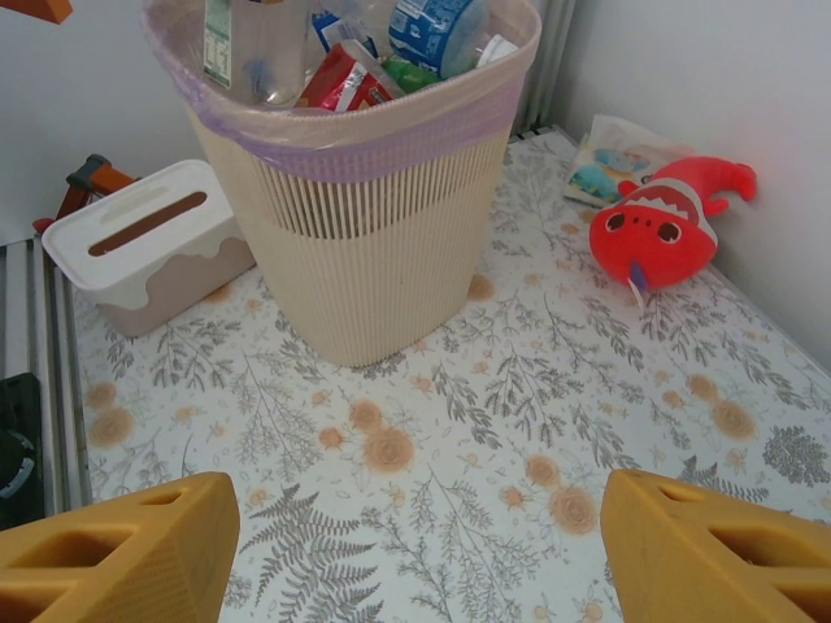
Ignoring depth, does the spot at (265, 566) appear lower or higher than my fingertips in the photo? lower
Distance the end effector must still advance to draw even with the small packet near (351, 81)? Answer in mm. 296mm
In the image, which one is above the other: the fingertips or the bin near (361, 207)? the bin near (361, 207)
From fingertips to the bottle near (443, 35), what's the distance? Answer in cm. 34.9cm
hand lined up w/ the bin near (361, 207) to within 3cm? no
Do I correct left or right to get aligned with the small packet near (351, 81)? left
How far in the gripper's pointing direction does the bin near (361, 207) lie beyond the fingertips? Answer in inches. 11.1in
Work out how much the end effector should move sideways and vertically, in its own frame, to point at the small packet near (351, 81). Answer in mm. left: 44mm, up: 59mm
